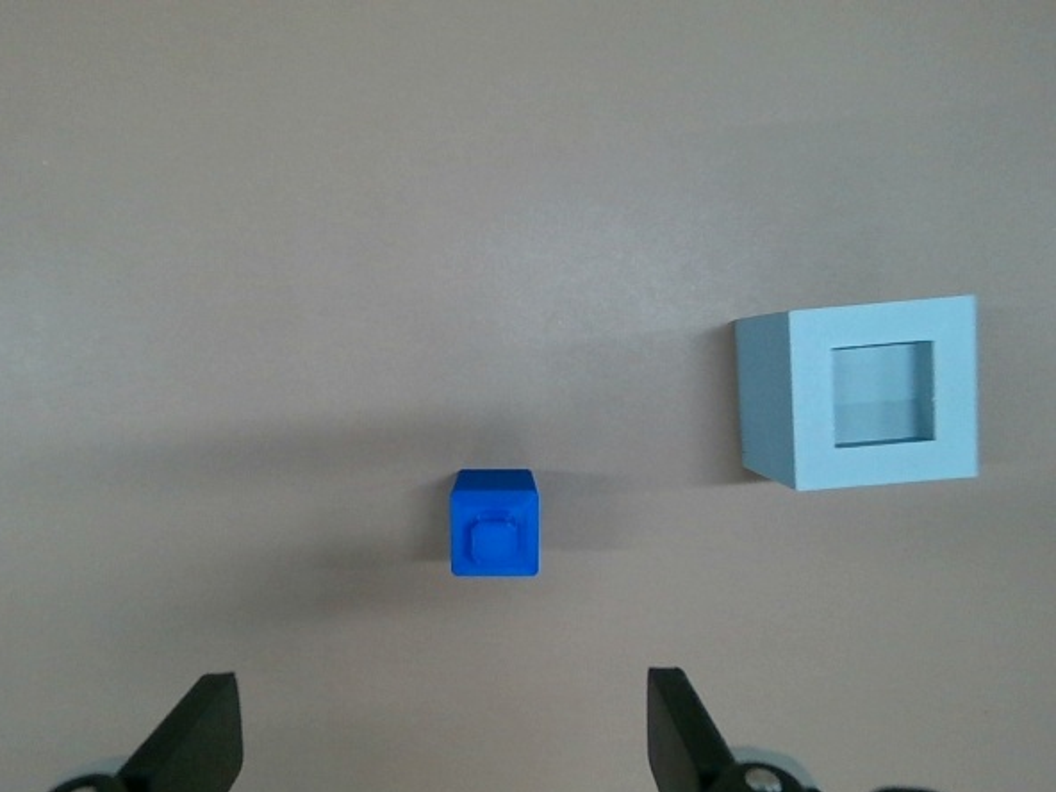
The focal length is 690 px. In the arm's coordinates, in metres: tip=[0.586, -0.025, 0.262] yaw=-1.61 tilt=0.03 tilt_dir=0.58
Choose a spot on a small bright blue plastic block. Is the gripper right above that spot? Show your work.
Small bright blue plastic block: at (495, 503)
Spot straight below the gripper: (484, 492)
Error right in the picture ≈ 0.005 m
Error up in the picture ≈ -0.005 m
Picture right, in the arm's axes = (cos(yaw), sin(yaw)) = (cos(-1.61), sin(-1.61)) = (-0.039, -0.999)
Picture up, in the arm's axes = (-sin(yaw), cos(yaw)) = (0.999, -0.039)
Move = error right × picture right + error up × picture up = 0.005 × (-0.039, -0.999) + (-0.005) × (0.999, -0.039) = (-0.005, -0.005) m
Target = tip + move = (0.586, -0.025) + (-0.005, -0.005) = (0.581, -0.030) m
Length of the move = √((-0.005)² + (-0.005)²) = 0.007 m
Lined up (within 0.02 m)? 0.007 < 0.02, so yes
